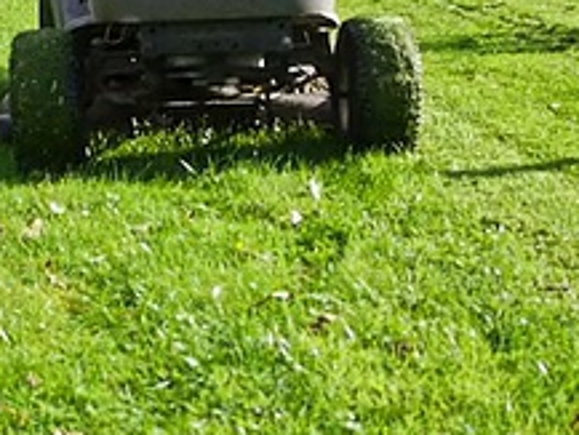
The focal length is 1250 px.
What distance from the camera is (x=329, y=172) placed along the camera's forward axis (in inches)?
182

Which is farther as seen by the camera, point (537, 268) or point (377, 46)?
point (377, 46)

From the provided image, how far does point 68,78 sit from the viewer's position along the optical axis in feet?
15.0

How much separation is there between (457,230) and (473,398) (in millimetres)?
1262

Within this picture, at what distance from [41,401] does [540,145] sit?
2922mm

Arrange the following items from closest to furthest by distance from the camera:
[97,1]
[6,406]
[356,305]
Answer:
[6,406] → [356,305] → [97,1]

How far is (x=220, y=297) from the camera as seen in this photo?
3304mm

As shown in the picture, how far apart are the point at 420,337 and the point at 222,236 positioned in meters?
0.98

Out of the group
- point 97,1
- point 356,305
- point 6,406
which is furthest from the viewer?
point 97,1

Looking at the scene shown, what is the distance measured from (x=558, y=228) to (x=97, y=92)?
6.25ft

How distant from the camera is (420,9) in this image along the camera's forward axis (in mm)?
10362

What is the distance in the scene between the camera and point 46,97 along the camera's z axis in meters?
4.48

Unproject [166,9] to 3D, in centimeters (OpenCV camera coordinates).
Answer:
(-43, -73, 441)

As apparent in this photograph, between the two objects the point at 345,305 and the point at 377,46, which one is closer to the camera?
the point at 345,305

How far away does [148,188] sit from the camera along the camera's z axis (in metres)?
4.43

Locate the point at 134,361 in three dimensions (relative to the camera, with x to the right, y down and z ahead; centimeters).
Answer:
(-36, 34, 292)

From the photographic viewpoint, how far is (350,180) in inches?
177

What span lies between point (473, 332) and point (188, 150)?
7.17 feet

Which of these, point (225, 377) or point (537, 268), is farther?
point (537, 268)

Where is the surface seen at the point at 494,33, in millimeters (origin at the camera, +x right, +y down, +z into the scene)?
(1353, -1225, 8639)

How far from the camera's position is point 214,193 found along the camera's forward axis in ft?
14.3

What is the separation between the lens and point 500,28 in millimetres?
8895

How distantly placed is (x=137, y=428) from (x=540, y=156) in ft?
8.98
